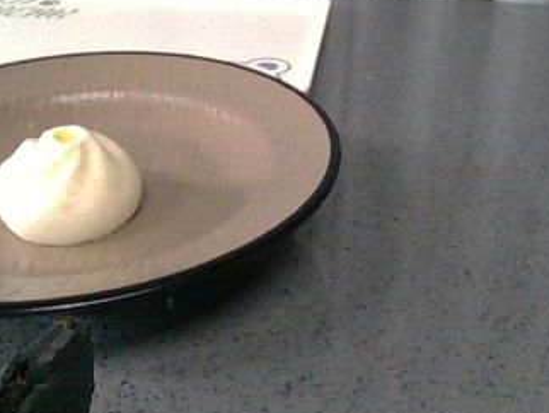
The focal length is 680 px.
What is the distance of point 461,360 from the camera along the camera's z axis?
0.824 ft

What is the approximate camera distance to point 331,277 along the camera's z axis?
0.969ft

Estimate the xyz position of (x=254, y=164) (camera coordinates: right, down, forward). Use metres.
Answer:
(-0.009, -0.019, 0.312)

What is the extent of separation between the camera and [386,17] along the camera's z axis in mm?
629

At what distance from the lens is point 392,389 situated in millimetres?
240

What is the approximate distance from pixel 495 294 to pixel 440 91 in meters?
0.228

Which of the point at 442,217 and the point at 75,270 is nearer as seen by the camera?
the point at 75,270

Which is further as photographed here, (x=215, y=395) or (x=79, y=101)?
(x=79, y=101)

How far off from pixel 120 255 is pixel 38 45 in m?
0.353

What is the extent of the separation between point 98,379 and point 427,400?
116 millimetres

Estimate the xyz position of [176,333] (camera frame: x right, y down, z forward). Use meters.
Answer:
(-0.038, 0.049, 0.265)

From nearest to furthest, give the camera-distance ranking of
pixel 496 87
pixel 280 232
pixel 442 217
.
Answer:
pixel 280 232
pixel 442 217
pixel 496 87

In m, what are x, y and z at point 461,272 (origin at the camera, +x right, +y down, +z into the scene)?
(0.083, 0.029, 0.299)

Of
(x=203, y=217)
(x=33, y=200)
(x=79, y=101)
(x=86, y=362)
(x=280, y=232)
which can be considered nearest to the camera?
(x=86, y=362)

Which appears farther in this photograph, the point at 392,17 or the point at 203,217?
the point at 392,17

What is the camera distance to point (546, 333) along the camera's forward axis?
264mm

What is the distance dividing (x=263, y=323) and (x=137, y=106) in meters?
0.158

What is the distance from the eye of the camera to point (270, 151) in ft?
1.029

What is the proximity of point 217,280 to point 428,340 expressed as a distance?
0.092 metres

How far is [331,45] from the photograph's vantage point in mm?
562

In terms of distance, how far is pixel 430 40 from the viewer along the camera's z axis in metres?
0.578

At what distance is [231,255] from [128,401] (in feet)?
0.208

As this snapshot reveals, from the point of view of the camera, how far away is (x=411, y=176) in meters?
0.372
